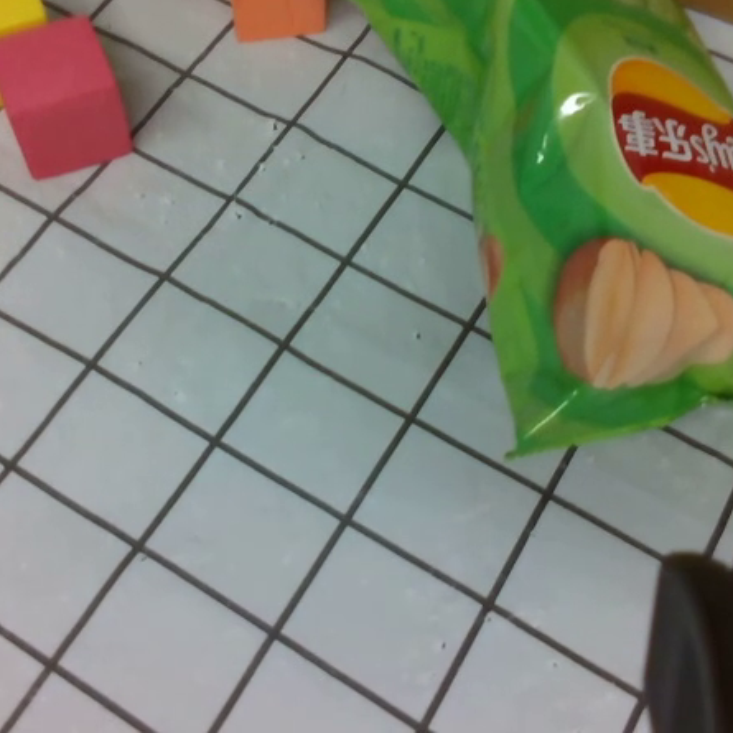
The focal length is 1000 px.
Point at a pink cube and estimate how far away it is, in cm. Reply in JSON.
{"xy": [53, 73], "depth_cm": 32.6}
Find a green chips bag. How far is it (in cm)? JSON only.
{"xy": [659, 280], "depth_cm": 25.4}
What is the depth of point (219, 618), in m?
0.283
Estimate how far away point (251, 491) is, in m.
0.300
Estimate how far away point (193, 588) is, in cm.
28.6
